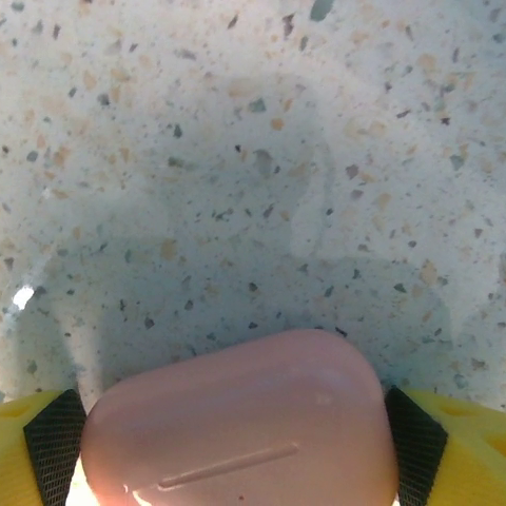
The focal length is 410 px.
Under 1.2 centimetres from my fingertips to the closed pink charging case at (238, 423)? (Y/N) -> N
